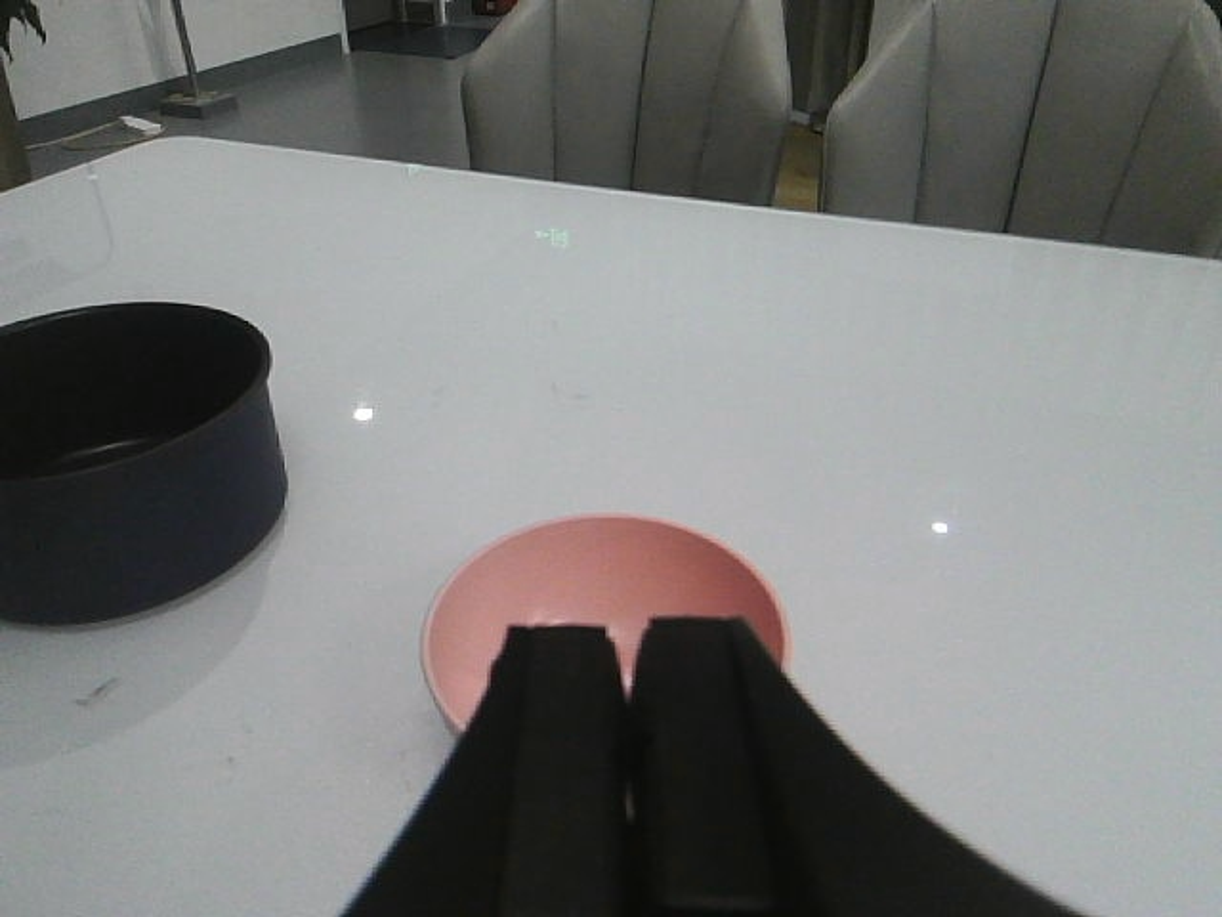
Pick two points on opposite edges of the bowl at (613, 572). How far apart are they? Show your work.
Actual size ≈ 13.3 cm
Opposite edges: (422, 642), (757, 573)
Size in pixels = √((757 - 422)² + (642 - 573)²) = 342 px
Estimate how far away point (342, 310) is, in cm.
71.2
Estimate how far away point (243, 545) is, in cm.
46.0
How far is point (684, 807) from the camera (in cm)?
8.4
